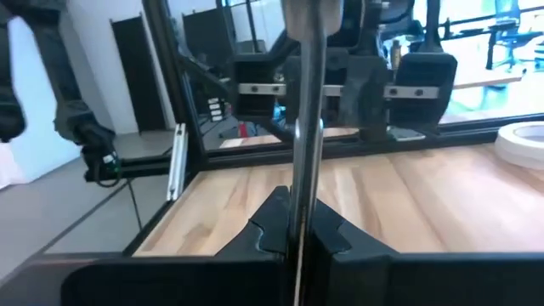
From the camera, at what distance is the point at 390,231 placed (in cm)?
32.2

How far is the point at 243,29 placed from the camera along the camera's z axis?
3.43 metres

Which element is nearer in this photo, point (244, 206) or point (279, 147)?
point (244, 206)

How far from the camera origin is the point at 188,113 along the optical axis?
20.95 inches

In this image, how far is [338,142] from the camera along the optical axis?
1.812 ft

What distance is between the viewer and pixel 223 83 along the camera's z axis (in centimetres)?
51.4

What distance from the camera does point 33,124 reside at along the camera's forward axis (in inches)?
129.28

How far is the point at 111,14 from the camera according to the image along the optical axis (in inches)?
148.99

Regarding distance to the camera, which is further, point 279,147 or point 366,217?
point 279,147

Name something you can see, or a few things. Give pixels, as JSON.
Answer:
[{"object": "silver wrench", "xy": [305, 127]}]

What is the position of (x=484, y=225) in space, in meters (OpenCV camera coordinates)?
(0.238, 0.084, 0.305)

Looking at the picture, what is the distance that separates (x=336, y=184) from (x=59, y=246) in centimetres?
222.1

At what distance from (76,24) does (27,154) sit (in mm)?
1959

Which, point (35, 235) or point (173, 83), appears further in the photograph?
point (35, 235)

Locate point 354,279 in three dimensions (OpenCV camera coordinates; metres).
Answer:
(0.015, 0.022, 0.047)

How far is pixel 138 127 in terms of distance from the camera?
4167mm

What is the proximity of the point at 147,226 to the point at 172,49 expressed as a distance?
0.30 metres
